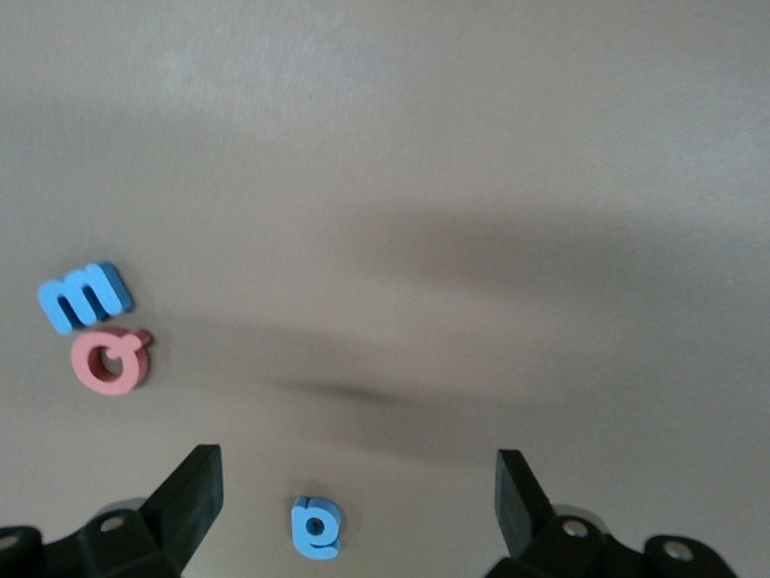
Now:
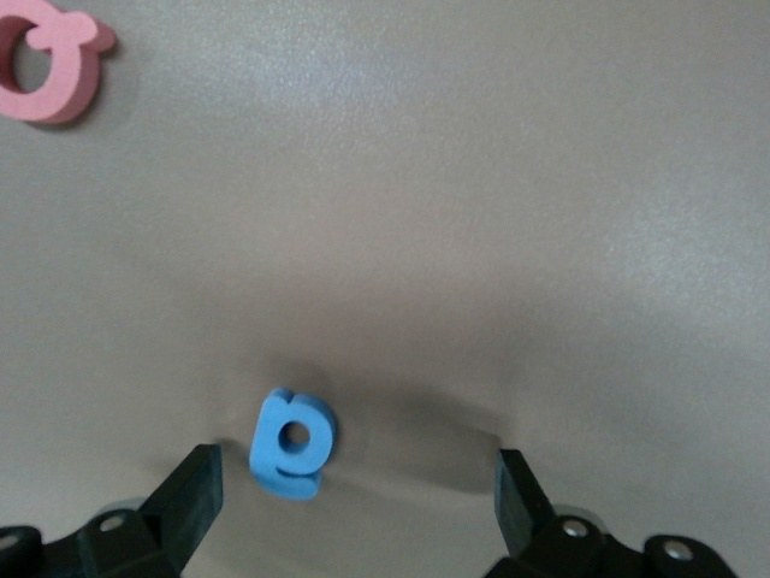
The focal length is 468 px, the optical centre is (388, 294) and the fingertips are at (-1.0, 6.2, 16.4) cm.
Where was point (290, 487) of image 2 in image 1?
[321, 552]
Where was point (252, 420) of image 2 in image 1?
[288, 523]
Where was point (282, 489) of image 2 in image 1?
[317, 555]
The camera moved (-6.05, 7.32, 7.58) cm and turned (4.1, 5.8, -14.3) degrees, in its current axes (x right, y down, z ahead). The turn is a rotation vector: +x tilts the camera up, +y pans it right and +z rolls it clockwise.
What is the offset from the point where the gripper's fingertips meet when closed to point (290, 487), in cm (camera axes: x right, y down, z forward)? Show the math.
Match in image 1: (321, 552)
Lens distortion: small
Corrected for the turn = (321, 552) rotated by (-4.1, -5.8, 14.3) degrees = (197, 572)
Parallax in x = 197 - 290 = -93 px
Pixels from centre = 197 - 388 = -191 px
Depth = (focal length * move right - pixels from centre * move ahead) / parallax = (468 * (-6.05) - (-191) * 7.58) / (-93) = (-2831.4 - (-1447.78)) / (-93) = -1383.62 / (-93) = 14.9 cm
Right of the camera = (x - centre x) * depth / focal length = (290 - 388) * 14.9 / 468 = -3.1 cm
Down from the camera = (y - centre y) * depth / focal length = (487 - 294) * 14.9 / 468 = 6.1 cm
Offset = (right, down, depth) - fingertips = (-3.1, 6.1, 14.9) - (-1.0, 6.2, 16.4) = (-2.1, -0.1, -1.5) cm
Would closing now pinch that exact spot? maybe
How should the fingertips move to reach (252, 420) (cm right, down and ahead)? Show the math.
Match in image 1: (288, 523)
Lens distortion: small
Corrected for the turn = (288, 523) rotated by (-4.1, -5.8, 14.3) degrees = (170, 534)
Parallax in y = 534 - 420 = 114 px
Pixels from centre = 534 - 294 = 240 px
Depth = (focal length * move down - pixels from centre * move ahead) / parallax = (468 * 7.32 - 240 * 7.58) / 114 = (3425.76 - 1819.2) / 114 = 1606.56 / 114 = 14.1 cm
Right of the camera = (x - centre x) * depth / focal length = (252 - 388) * 14.1 / 468 = -4.1 cm
Down from the camera = (y - centre y) * depth / focal length = (420 - 294) * 14.1 / 468 = 3.8 cm
Offset = (right, down, depth) - fingertips = (-4.1, 3.8, 14.1) - (-1.0, 6.2, 16.4) = (-3.1, -2.4, -2.3) cm
Would closing now pinch that exact spot? no
